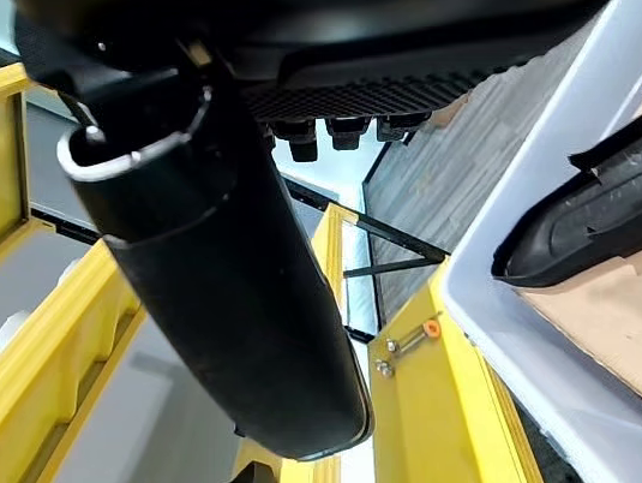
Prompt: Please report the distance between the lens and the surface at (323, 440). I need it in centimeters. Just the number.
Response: 8.2

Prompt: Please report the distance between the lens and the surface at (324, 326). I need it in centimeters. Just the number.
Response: 7.3

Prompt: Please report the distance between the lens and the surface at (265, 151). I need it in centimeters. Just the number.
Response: 6.0

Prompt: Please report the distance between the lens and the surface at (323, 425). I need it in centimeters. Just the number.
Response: 8.0

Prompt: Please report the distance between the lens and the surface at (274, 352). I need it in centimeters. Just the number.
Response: 6.8

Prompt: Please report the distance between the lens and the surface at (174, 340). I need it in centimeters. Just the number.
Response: 6.6

